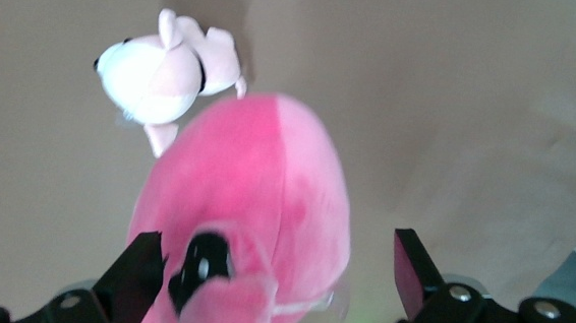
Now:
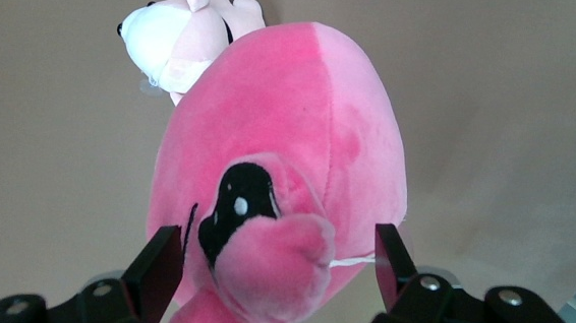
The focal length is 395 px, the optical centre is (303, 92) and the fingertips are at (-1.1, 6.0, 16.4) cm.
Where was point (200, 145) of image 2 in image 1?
[175, 205]
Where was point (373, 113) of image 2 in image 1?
[321, 181]
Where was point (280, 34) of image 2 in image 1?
[247, 108]
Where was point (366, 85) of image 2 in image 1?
[317, 155]
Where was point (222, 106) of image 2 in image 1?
[195, 172]
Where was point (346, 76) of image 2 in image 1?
[300, 149]
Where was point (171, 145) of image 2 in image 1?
[149, 200]
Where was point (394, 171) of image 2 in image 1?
[336, 230]
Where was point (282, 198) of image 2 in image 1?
[237, 261]
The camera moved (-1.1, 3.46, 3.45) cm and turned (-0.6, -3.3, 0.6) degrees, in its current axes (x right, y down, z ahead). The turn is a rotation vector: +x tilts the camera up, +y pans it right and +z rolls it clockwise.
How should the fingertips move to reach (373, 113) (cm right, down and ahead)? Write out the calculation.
Match in image 1: (321, 181)
Lens distortion: small
With the camera's turn undone = (321, 181) rotated by (0.6, 3.3, -0.6) degrees = (345, 177)
Disparity in y = 177 - 113 = 64 px
Pixels from centre = 177 - 92 = 85 px
Depth = (focal length * move down - pixels from centre * move ahead) / disparity = (395 * 3.46 - 85 * 3.45) / 64 = (1366.7 - 293.25) / 64 = 1073.45 / 64 = 16.8 cm
Right of the camera = (x - centre x) * depth / focal length = (373 - 303) * 16.8 / 395 = 3.0 cm
Down from the camera = (y - centre y) * depth / focal length = (113 - 92) * 16.8 / 395 = 0.9 cm
From the fingertips = (right, down, depth) - fingertips = (3.0, 0.9, 16.8) - (-1.1, 6.0, 16.4) = (4.1, -5.1, 0.4) cm
Would closing now pinch that exact spot? no
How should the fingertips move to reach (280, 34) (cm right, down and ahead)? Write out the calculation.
Match in image 1: (247, 108)
Lens distortion: small
With the camera's turn undone = (247, 108) rotated by (0.6, 3.3, -0.6) degrees = (270, 104)
Disparity in y = 104 - 34 = 70 px
Pixels from centre = 104 - 92 = 12 px
Depth = (focal length * move down - pixels from centre * move ahead) / disparity = (395 * 3.46 - 12 * 3.45) / 70 = (1366.7 - 41.4) / 70 = 1325.3 / 70 = 18.9 cm
Right of the camera = (x - centre x) * depth / focal length = (280 - 303) * 18.9 / 395 = -1.1 cm
Down from the camera = (y - centre y) * depth / focal length = (34 - 92) * 18.9 / 395 = -2.8 cm
From the fingertips = (right, down, depth) - fingertips = (-1.1, -2.8, 18.9) - (-1.1, 6.0, 16.4) = (0.0, -8.8, 2.5) cm
Would closing now pinch that exact spot? no
